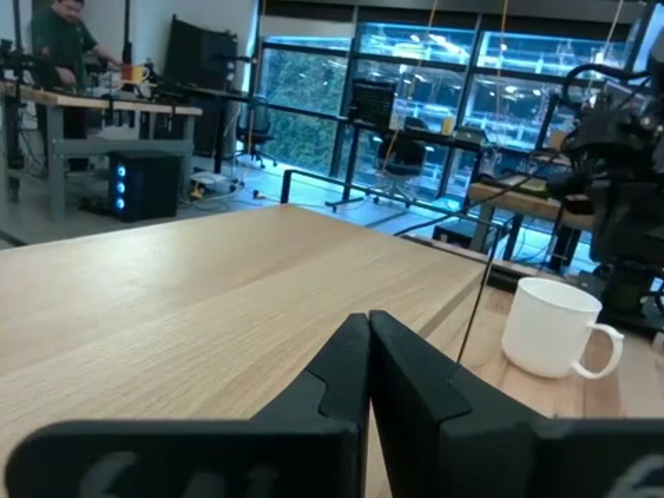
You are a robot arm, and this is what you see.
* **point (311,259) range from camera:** 30.1 centimeters
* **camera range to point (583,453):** 3.5 centimeters
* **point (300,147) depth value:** 486.2 centimeters
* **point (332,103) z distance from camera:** 475.1 centimeters
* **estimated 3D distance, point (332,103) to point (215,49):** 141.3 centimeters
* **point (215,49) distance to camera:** 375.2 centimeters
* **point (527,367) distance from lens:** 51.1 centimeters
